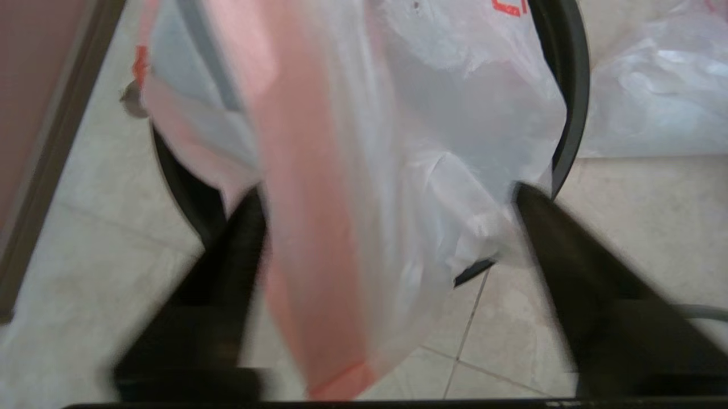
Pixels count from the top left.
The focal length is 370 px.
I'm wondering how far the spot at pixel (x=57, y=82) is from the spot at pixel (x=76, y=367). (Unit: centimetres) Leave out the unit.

40.1

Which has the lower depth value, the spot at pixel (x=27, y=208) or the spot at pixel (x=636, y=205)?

spot at pixel (x=636, y=205)

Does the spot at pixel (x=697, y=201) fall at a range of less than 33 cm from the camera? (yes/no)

no

